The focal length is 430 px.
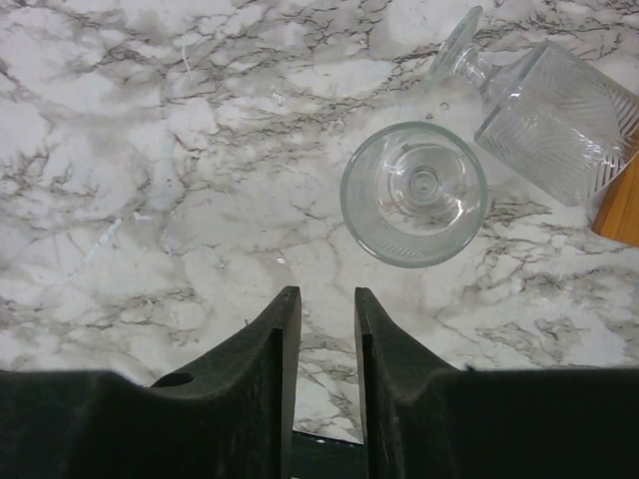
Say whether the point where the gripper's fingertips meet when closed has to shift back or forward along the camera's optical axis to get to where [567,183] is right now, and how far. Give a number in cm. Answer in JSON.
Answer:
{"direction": "forward", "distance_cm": 8.9}

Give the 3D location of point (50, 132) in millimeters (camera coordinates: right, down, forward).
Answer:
(-233, -93, 388)

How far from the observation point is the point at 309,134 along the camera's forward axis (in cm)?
32.3

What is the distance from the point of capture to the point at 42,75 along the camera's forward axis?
1.244ft

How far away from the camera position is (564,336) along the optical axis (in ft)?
0.974

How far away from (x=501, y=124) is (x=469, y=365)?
0.183 meters

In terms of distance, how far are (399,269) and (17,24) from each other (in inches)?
14.86

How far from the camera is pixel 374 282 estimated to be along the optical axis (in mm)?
330

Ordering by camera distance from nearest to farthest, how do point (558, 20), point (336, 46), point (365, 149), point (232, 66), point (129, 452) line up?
point (129, 452)
point (365, 149)
point (558, 20)
point (336, 46)
point (232, 66)

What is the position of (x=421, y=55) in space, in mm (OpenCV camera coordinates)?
(70, -125, 290)

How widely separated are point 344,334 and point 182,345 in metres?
0.151

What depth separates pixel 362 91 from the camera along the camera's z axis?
305 mm

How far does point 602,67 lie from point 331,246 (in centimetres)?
21.6

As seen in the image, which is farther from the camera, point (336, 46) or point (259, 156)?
point (259, 156)

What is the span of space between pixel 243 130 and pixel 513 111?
7.76 inches

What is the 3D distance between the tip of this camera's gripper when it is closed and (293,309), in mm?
27

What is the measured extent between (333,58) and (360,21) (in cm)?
3.0

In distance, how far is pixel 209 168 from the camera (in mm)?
351

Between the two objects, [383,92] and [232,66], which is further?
[232,66]

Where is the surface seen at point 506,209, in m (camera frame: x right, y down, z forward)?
(0.130, -0.021, 0.292)

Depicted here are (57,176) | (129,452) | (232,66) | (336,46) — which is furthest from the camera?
(57,176)

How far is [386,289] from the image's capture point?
1.076ft

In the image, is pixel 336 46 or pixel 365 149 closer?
pixel 365 149

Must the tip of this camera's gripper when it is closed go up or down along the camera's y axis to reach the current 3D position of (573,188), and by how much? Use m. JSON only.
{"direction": "up", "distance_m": 0.049}

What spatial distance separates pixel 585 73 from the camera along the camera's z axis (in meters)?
0.222

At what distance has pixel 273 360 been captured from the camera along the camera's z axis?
9.1 centimetres

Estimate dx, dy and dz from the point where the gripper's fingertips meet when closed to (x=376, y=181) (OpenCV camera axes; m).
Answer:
(0.024, -0.047, 0.054)
